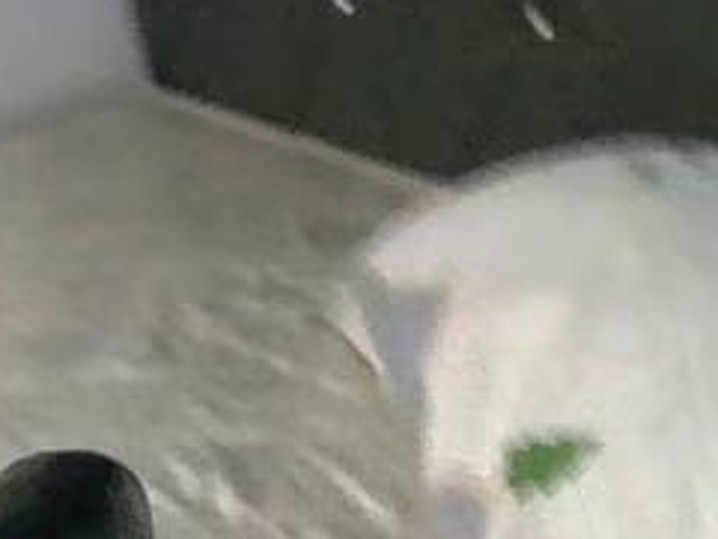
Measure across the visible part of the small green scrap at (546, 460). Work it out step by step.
True size ≈ 4.4 cm
Opposite edges: (506, 481), (592, 438)
Size in the image = sqrt((592 - 506)^2 + (481 - 438)^2) = 96 px
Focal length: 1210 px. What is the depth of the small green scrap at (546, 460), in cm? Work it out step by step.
Depth = focal length * true size / size in the image = 1210 * 4.4 / 96 = 55.5 cm
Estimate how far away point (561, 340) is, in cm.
61.8
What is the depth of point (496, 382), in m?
0.62
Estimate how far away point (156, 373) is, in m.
0.92
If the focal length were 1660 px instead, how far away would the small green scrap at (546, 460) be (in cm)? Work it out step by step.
Depth = focal length * true size / size in the image = 1660 * 4.4 / 96 = 76.1 cm
